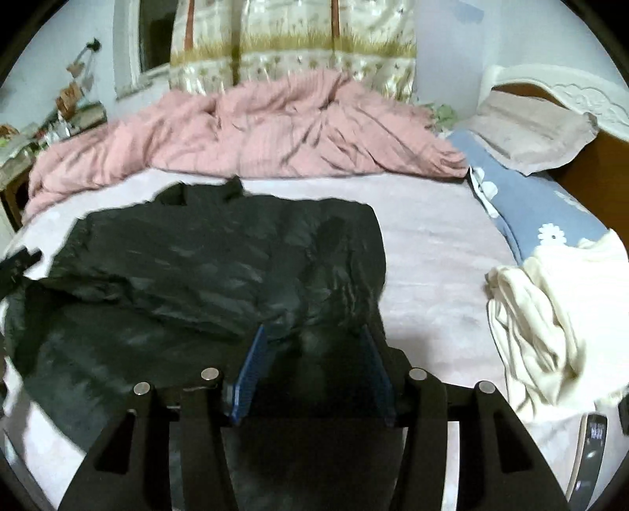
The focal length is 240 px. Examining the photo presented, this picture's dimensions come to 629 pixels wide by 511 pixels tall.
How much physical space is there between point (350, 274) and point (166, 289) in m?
0.177

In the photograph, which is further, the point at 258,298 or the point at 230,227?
the point at 230,227

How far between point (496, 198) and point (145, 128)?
912 millimetres

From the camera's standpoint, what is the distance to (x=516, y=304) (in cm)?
18.1

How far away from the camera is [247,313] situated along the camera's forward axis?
8.07 inches

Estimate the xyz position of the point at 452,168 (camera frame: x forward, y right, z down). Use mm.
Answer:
(428, 299, -208)

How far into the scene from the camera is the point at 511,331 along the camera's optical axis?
0.613ft

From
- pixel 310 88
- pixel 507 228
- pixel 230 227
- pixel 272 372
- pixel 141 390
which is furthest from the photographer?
pixel 310 88

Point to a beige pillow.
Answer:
[535,130]

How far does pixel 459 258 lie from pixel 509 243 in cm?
14.5

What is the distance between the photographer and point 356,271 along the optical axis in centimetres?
22.1

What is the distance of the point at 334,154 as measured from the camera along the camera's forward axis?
1.499 feet

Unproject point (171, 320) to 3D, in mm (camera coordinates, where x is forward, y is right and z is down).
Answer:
(195, -133, 52)

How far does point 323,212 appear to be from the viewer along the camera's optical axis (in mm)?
274

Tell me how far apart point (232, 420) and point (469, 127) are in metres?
0.907

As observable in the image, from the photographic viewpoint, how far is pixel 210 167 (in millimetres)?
460

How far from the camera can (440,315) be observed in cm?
23.8

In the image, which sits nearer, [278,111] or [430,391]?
[430,391]
